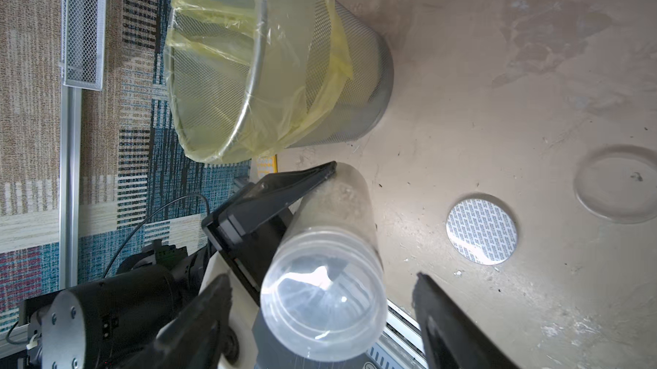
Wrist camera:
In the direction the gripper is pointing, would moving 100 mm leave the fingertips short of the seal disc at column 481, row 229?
yep

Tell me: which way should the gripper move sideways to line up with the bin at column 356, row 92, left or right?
right

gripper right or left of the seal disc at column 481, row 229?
left

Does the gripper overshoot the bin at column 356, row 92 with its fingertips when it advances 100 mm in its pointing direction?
nope

